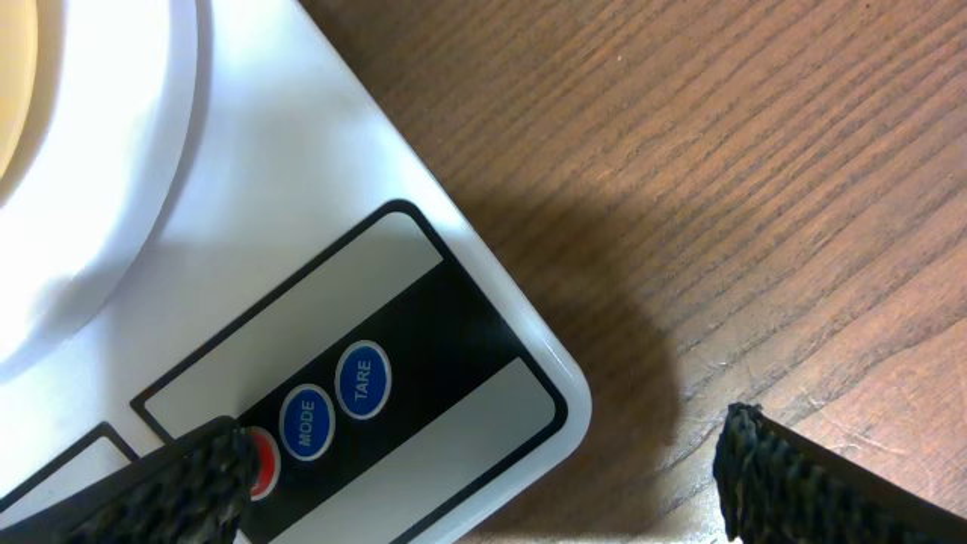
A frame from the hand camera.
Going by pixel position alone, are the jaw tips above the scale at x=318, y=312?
no

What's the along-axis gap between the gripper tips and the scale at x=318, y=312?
1.0 centimeters

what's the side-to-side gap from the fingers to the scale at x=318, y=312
left 3.1 centimeters

